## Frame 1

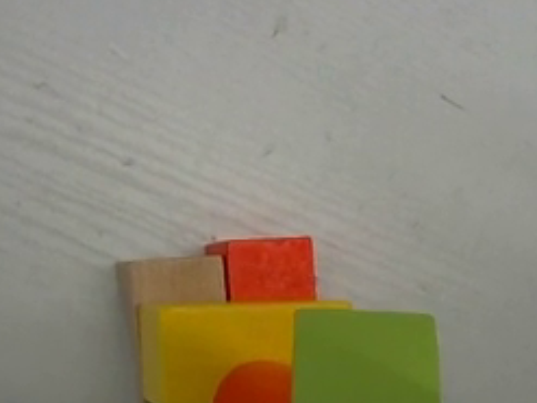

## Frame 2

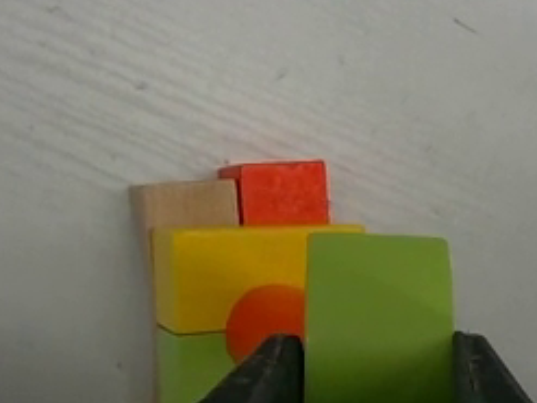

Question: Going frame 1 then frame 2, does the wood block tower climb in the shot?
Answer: Yes.

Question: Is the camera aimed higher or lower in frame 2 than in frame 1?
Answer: Lower.

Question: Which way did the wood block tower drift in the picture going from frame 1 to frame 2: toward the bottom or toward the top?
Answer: Toward the top.

